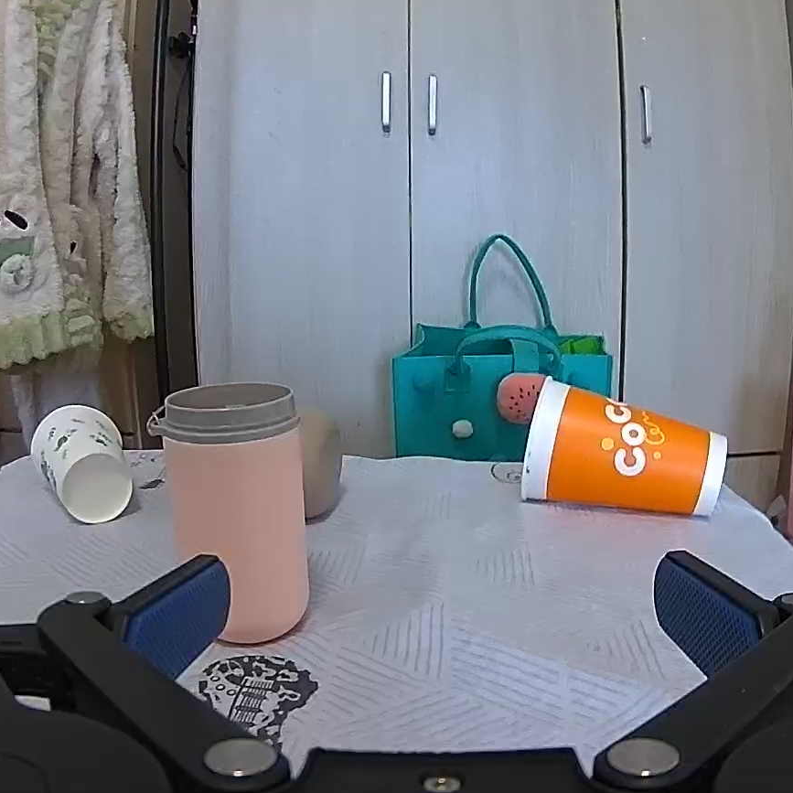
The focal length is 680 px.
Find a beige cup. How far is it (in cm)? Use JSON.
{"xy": [321, 476], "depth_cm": 42.7}
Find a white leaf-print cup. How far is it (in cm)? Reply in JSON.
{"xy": [83, 476], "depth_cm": 40.2}
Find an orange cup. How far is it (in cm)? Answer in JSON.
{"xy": [626, 460], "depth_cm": 43.7}
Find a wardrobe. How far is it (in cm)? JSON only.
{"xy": [498, 140], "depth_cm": 101.2}
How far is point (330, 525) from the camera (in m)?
0.43
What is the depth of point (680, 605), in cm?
11.9
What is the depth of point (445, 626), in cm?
31.0
